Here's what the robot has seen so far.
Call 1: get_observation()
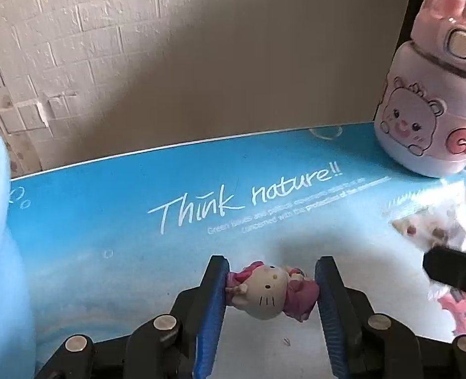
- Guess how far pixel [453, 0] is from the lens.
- Roughly 14.8 cm.
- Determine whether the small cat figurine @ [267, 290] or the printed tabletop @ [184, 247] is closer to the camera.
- Pretty sure it's the small cat figurine.
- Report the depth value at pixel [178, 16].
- Around 60.1 cm.
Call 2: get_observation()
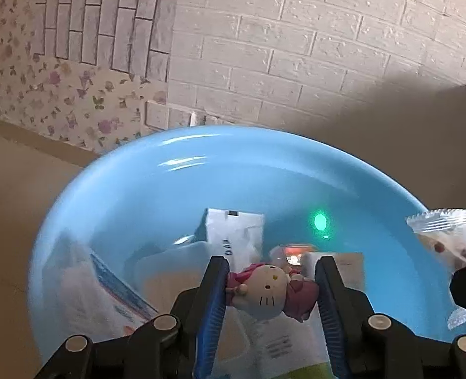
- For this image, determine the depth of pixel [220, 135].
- Maybe 24.4 cm.
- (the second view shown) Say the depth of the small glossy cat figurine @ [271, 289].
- Maybe 10.6 cm.
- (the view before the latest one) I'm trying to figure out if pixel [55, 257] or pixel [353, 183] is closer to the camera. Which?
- Pixel [55, 257].
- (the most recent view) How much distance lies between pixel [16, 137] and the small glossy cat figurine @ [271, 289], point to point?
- approx 164.2 cm
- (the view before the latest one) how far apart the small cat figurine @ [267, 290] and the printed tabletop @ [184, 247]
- About 9.7 cm.
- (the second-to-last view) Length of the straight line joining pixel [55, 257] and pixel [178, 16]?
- approx 60.2 cm
